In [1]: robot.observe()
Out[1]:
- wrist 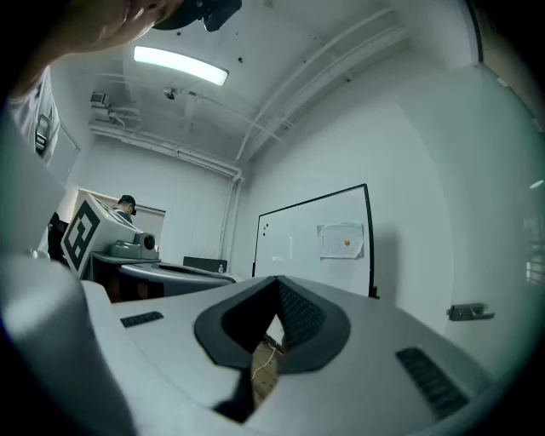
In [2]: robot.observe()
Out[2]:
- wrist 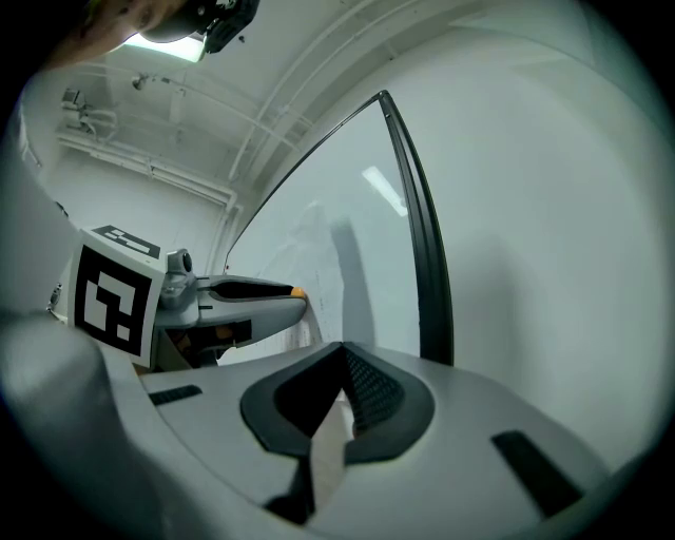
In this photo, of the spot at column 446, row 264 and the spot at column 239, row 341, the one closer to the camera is the spot at column 446, row 264.
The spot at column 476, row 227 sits 0.1 m from the camera.
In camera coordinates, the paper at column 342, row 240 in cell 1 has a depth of 0.7 m.
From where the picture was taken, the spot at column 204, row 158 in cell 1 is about 2.2 m away.
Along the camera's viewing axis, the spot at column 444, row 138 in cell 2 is 0.1 m out.
